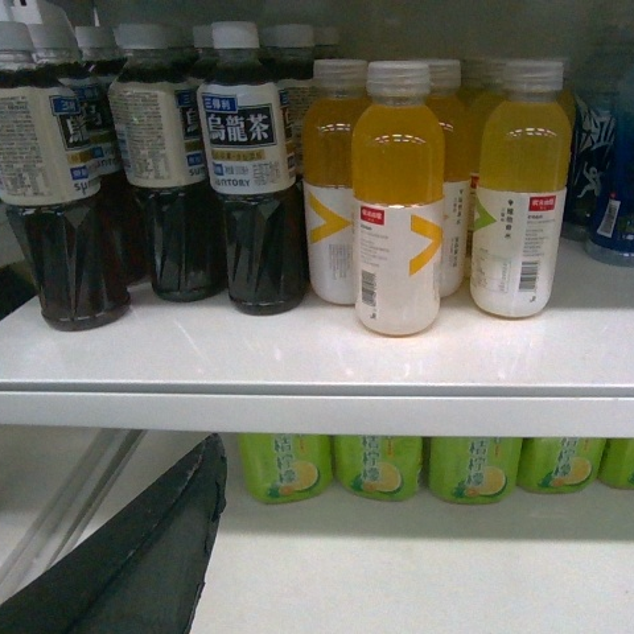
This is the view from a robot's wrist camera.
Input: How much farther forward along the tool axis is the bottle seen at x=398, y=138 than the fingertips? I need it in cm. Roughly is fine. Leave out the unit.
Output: 27
